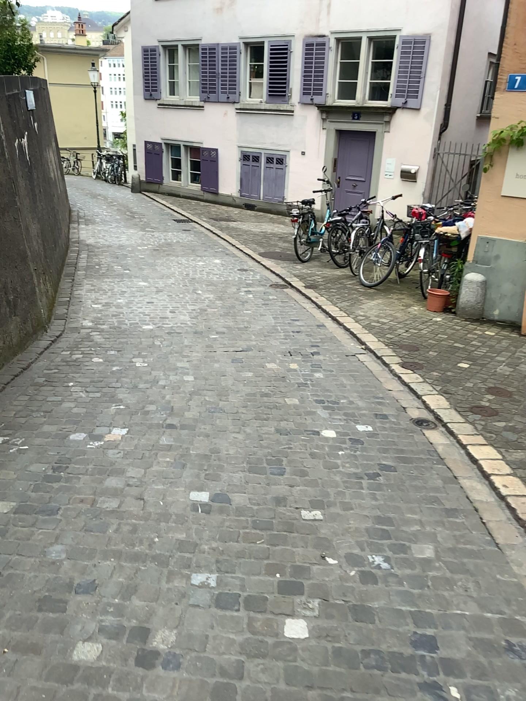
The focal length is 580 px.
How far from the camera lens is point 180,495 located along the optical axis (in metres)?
2.83

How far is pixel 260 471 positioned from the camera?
3.14 metres

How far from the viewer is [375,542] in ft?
8.50

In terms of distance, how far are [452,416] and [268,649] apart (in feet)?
8.20

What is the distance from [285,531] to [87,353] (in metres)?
2.73

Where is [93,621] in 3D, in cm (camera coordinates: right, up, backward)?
(-58, -95, -199)

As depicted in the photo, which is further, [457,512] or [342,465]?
[342,465]

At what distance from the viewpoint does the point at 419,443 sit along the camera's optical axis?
362cm

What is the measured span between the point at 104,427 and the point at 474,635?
2289 millimetres

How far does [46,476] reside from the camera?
2912 mm

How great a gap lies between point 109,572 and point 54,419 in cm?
156

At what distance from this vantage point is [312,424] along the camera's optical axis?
3.79 m

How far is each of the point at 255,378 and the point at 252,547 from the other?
2.11m

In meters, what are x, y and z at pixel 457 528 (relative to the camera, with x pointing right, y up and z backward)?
(0.92, -0.88, -2.75)

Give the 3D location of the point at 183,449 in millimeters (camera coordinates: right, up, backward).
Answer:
(-445, -604, -3309)

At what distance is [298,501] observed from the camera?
2.87 metres

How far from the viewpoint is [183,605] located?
2105mm

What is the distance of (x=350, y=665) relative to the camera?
1905 mm

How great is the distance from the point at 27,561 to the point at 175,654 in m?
0.76
